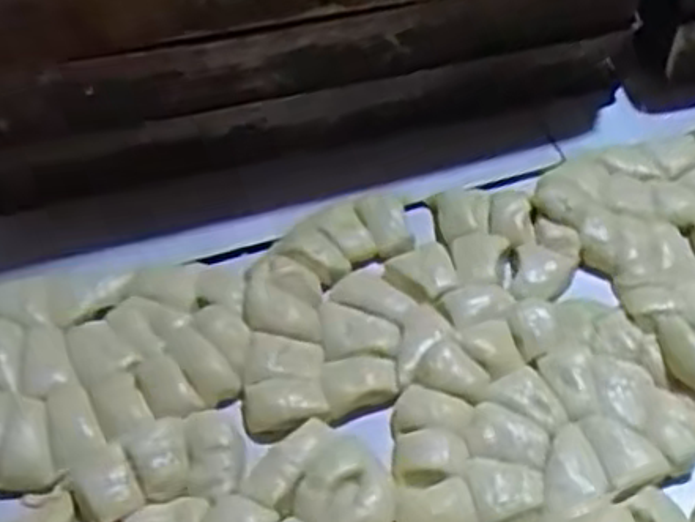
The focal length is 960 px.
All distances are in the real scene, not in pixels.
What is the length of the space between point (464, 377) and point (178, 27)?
0.835ft

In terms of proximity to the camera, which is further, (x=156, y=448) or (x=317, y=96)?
(x=317, y=96)

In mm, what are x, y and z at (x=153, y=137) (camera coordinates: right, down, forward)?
(-121, -77, 625)

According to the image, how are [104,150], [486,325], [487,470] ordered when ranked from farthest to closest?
[104,150]
[486,325]
[487,470]

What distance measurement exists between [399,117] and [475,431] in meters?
0.255

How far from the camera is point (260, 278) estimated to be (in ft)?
1.925

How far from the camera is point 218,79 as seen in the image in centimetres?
60.4

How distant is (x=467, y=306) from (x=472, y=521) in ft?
0.443

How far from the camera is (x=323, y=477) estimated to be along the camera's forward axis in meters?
0.507

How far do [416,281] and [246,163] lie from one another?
6.48 inches

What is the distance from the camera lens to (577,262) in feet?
1.970

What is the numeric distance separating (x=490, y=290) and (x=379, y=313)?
2.74 inches

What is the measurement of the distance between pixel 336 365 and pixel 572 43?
11.46 inches

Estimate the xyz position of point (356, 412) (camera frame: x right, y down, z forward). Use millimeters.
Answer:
(6, 86, 547)

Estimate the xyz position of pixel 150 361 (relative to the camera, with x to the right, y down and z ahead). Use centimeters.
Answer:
(-11.2, 5.8, 56.5)

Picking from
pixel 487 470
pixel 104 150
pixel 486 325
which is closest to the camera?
pixel 487 470

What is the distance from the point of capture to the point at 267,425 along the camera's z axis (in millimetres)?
543

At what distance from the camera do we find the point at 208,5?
0.555m

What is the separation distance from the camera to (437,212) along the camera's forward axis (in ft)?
2.096

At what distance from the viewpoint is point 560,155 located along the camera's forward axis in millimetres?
669

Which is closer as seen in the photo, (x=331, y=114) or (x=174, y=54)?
(x=174, y=54)

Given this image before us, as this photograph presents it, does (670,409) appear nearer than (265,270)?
Yes

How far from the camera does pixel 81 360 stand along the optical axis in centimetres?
57.3
